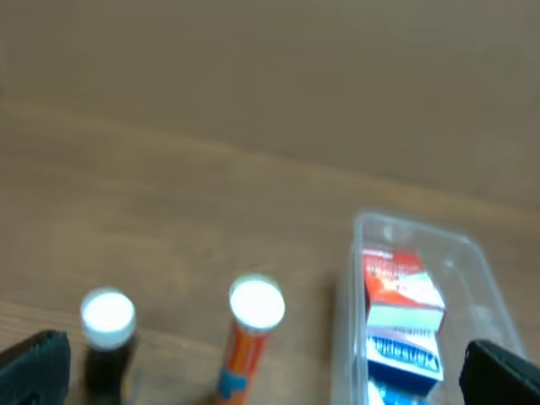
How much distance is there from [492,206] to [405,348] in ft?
1.394

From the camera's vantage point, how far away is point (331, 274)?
0.490 metres

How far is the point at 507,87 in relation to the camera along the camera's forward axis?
595 mm

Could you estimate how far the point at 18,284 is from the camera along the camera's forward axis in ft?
1.279

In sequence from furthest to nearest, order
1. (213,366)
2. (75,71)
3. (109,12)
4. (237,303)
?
(75,71) > (109,12) > (213,366) > (237,303)

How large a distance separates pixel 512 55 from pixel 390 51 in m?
0.167

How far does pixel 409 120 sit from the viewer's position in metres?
0.635

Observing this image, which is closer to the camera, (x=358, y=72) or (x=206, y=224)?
(x=206, y=224)

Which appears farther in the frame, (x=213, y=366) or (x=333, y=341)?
(x=333, y=341)

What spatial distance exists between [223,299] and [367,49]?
0.393 metres

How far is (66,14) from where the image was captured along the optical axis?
574mm

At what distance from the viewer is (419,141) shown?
0.654 m

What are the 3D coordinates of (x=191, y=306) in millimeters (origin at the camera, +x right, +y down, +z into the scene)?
(-79, 105, 411)

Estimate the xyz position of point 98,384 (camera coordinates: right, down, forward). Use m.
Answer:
(-0.117, 0.123, 0.273)

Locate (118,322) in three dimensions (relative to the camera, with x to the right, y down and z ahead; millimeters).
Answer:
(-97, 76, 259)

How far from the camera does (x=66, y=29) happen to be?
587 mm

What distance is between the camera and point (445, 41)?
0.562 metres

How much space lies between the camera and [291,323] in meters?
0.421

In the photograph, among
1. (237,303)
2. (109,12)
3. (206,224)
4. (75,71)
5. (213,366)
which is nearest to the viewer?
(237,303)

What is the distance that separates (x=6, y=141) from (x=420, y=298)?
562mm

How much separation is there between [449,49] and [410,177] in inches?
8.29

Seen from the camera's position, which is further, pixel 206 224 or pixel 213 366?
pixel 206 224

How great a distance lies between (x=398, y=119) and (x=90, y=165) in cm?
45.6
